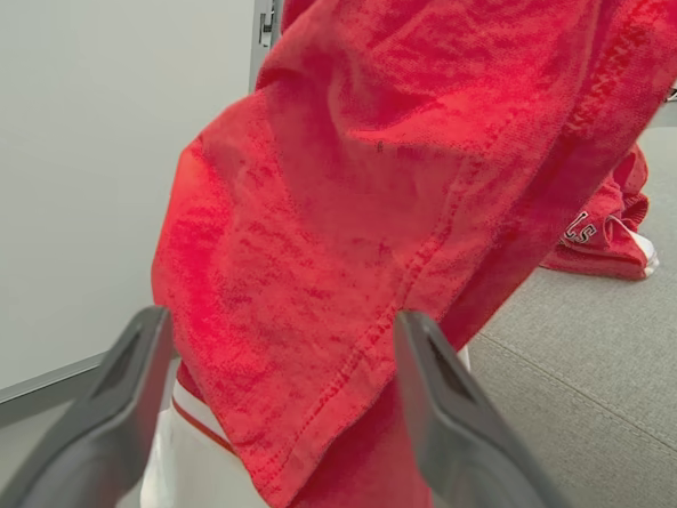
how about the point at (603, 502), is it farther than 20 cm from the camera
Yes

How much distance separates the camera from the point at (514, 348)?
About 44.9 cm

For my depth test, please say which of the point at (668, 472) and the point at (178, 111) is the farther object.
The point at (178, 111)

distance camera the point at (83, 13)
About 56.1 cm

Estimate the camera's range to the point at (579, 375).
About 42.4 cm

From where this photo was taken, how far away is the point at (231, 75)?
About 71.6 cm

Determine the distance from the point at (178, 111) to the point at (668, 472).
About 60.5 cm

